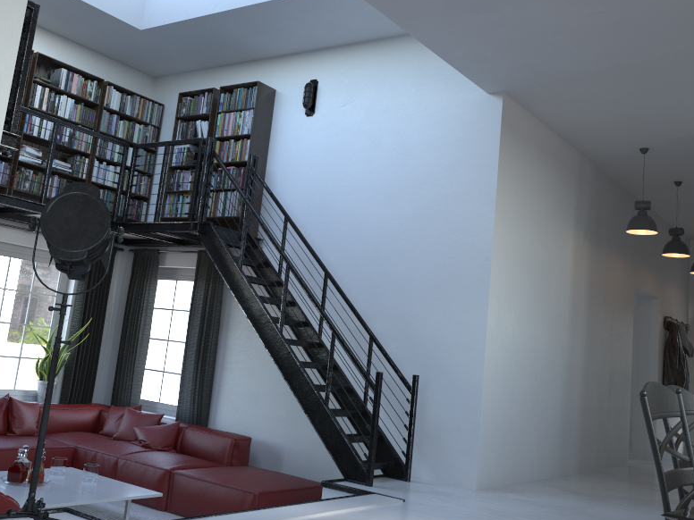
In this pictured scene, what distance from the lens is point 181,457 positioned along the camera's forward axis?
23.8ft

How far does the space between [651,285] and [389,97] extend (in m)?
5.31

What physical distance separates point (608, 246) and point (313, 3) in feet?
15.0

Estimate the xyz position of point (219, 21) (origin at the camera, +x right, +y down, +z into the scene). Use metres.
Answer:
(-1.25, -2.34, 7.62)

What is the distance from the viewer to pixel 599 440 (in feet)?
29.6

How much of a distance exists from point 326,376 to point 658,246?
620cm

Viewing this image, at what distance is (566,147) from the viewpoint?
8133 millimetres

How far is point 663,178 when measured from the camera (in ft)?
30.1

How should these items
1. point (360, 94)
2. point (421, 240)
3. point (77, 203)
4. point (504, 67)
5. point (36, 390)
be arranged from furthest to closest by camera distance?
point (36, 390) > point (360, 94) > point (421, 240) > point (504, 67) > point (77, 203)

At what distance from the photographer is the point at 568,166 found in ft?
26.8

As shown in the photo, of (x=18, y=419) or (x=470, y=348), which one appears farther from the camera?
(x=18, y=419)

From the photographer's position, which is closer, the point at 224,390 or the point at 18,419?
the point at 18,419

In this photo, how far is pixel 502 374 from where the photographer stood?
6.85 m

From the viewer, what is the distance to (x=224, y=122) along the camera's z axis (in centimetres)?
833

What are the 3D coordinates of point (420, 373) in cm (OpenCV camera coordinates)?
(63, 97, 687)

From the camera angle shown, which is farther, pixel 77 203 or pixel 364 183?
pixel 364 183

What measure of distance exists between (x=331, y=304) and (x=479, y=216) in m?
1.53

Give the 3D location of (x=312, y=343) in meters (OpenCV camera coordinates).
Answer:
(-0.31, 0.74, 7.11)

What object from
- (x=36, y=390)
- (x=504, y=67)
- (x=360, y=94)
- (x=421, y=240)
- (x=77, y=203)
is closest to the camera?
(x=77, y=203)

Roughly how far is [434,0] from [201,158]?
3.15 meters

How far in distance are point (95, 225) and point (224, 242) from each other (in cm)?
375

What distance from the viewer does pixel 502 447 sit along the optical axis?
270 inches

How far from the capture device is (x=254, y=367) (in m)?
7.92
